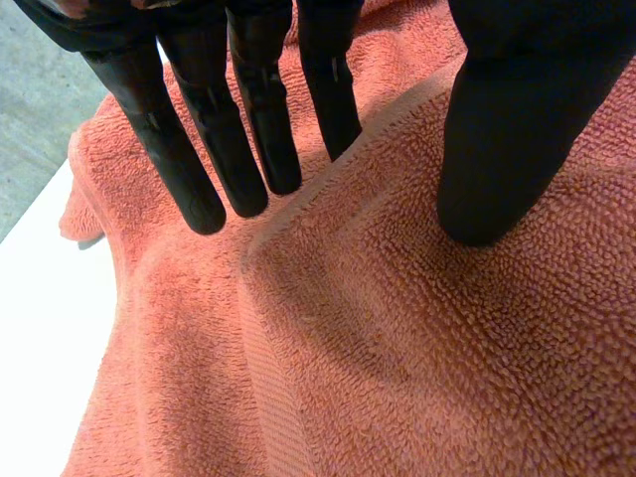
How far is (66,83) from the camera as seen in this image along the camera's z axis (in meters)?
0.563

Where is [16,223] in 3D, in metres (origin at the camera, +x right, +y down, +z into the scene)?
(-0.419, -0.026, 0.536)

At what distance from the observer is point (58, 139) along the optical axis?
0.563 m

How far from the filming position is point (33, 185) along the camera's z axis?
1.796ft

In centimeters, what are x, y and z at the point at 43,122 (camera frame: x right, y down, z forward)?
(-39.1, -16.9, 54.8)

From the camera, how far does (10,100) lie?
0.520 meters

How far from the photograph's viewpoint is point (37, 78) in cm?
53.8

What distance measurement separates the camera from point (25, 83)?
529 millimetres

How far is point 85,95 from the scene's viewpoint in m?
0.583

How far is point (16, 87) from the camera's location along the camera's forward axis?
1.717 feet

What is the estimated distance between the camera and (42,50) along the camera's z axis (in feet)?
1.767
